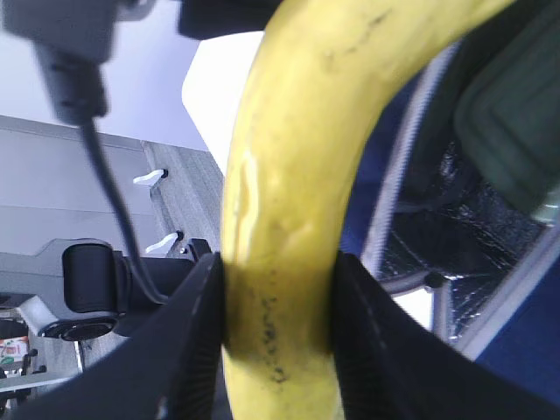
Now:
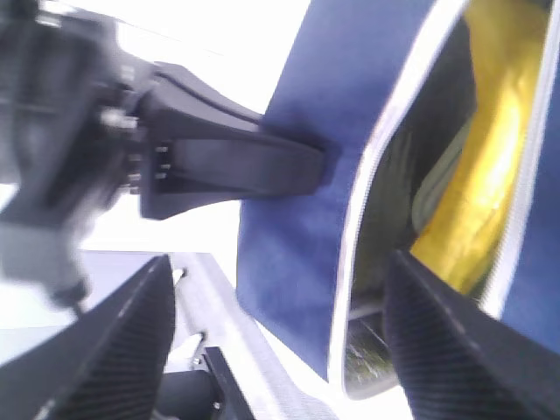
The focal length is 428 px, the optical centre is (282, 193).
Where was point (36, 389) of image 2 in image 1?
on the gripper
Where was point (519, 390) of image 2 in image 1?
on the gripper
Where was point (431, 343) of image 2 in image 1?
on the gripper
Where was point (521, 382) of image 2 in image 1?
on the gripper
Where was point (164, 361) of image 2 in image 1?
on the gripper
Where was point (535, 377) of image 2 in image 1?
on the gripper
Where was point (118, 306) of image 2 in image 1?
on the gripper
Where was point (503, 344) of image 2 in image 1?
on the gripper
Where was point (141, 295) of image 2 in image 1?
on the gripper
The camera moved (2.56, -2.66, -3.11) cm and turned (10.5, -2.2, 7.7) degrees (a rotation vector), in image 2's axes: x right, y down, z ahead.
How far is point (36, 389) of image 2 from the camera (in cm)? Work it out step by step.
Match in image 1: it moves with the camera, so can't triangulate
Depth by eye ≈ 6.2 cm
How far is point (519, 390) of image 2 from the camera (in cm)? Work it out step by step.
Match in image 1: it moves with the camera, so can't triangulate
Depth by eye ≈ 6.1 cm
